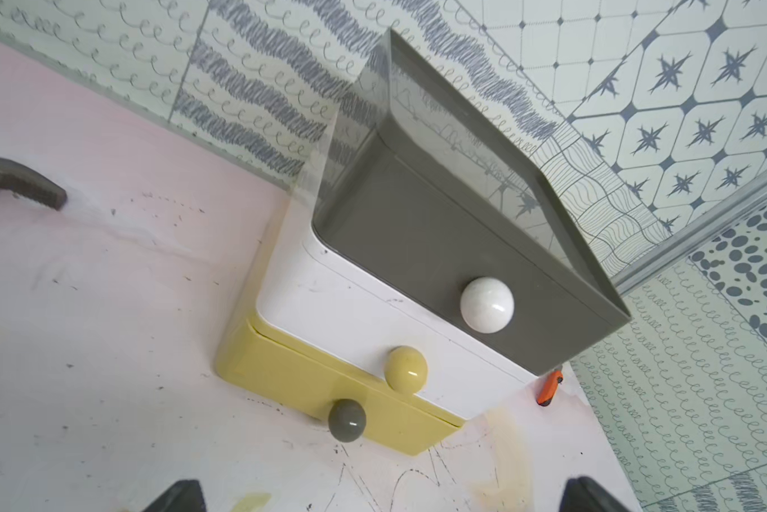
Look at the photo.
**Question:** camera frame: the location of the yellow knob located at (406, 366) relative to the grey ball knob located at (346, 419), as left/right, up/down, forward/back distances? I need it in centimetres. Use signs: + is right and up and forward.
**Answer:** (4.1, 4.3, -3.6)

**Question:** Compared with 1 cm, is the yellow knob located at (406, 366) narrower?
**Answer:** no

